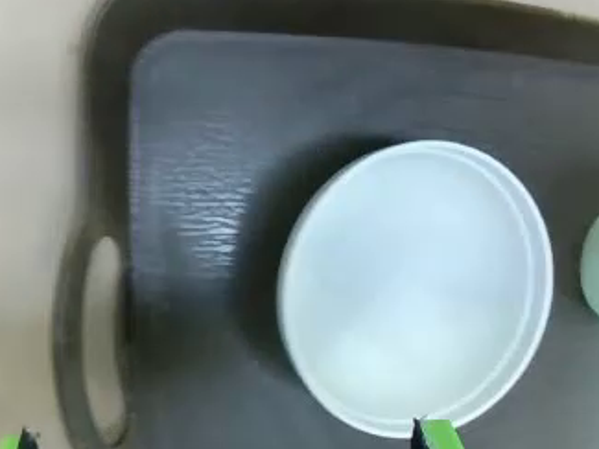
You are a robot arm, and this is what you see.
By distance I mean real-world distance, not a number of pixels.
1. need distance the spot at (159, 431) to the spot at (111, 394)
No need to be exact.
26 mm
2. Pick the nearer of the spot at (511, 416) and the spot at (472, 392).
the spot at (472, 392)
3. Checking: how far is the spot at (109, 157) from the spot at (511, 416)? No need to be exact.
237 mm
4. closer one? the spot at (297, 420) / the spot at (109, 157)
the spot at (109, 157)
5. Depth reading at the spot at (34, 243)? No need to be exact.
254 mm
